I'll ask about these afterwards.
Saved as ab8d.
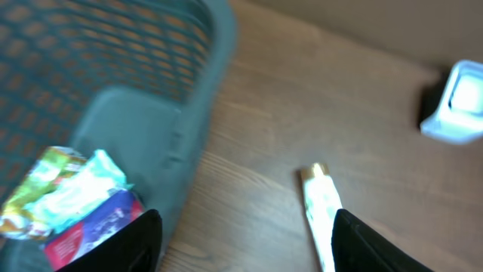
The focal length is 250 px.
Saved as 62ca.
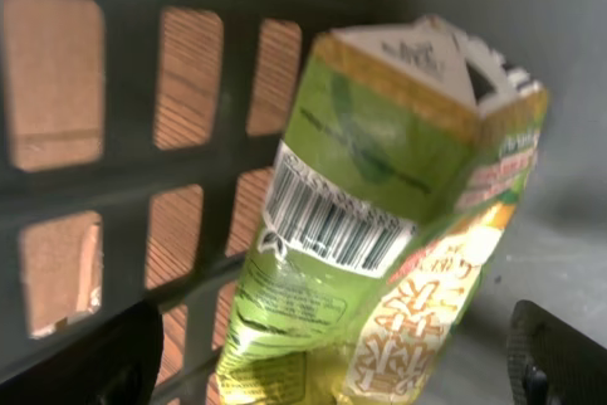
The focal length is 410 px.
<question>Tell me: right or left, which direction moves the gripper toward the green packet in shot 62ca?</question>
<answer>right</answer>
